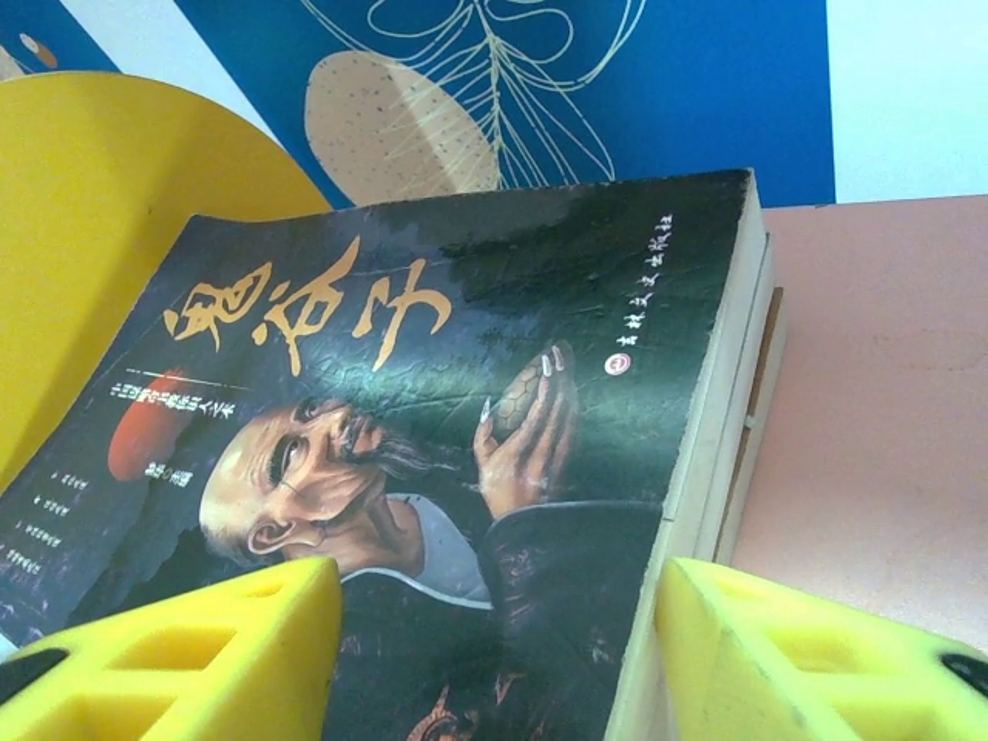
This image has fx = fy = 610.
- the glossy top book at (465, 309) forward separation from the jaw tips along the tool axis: 0.07 m
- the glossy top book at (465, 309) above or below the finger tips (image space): above
